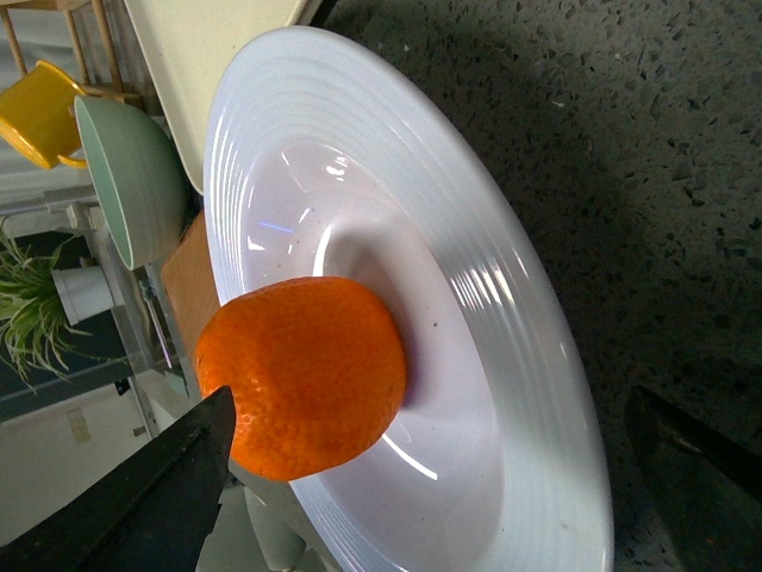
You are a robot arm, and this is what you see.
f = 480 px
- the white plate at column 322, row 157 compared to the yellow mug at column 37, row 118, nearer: The white plate
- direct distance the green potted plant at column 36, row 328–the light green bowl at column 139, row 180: 1.45 m
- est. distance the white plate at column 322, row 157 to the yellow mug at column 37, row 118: 0.41 m
